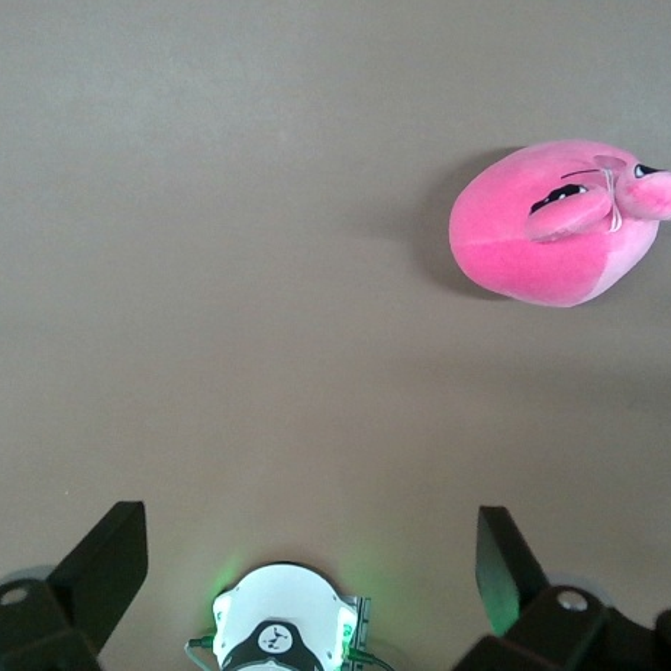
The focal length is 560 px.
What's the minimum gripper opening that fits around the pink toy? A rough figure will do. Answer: ~0.15 meters.
